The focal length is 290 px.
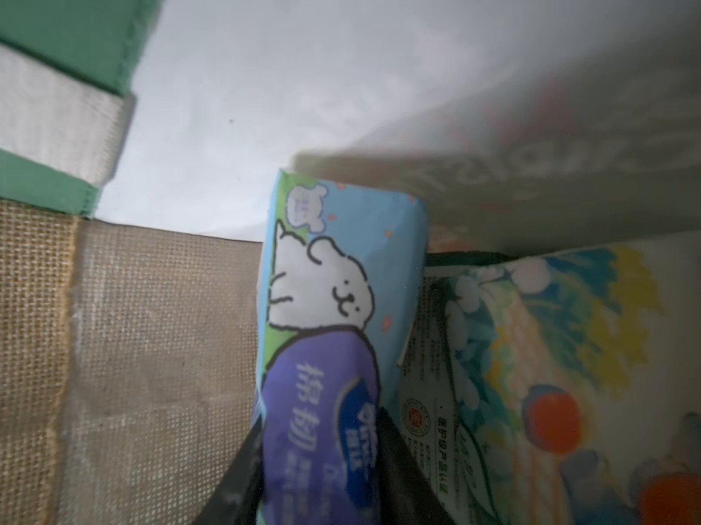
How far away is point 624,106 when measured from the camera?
0.221 feet

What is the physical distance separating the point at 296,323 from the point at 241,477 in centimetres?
3.4

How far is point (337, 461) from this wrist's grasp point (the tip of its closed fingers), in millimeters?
30

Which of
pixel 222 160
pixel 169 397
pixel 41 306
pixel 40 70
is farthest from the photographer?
pixel 169 397

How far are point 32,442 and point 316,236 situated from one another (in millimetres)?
140

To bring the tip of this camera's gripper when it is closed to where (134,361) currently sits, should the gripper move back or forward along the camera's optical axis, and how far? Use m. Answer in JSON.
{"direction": "forward", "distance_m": 0.032}

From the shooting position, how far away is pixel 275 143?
81 millimetres

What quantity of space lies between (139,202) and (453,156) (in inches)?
4.31

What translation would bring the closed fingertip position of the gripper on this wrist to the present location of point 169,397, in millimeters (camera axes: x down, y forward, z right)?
(10, 39, -78)

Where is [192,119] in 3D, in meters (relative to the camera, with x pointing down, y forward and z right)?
(-0.033, 0.070, -0.040)

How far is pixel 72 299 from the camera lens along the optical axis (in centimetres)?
11.2

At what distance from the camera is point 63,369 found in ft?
0.369

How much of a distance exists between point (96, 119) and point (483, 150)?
10.0 cm

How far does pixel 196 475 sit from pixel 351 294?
129 millimetres

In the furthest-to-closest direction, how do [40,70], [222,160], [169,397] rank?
[169,397], [222,160], [40,70]

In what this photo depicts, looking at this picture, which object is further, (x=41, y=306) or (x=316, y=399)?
(x=41, y=306)

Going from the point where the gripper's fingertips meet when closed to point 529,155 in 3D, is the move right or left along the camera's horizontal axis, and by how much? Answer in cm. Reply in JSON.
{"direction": "right", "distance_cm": 5.6}

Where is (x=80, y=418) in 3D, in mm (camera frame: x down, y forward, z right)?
(61, 115, -114)

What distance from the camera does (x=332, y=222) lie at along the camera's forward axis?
0.248ft

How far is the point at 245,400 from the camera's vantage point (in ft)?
0.502

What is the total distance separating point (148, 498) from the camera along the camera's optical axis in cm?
12.2

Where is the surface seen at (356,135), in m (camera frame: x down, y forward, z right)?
(-0.031, 0.078, 0.001)

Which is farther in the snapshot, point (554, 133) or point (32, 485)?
point (32, 485)

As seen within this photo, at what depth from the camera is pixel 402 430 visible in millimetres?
159

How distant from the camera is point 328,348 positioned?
0.071 m

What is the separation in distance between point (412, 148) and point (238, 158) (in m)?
0.051

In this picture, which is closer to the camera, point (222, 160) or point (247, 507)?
point (247, 507)
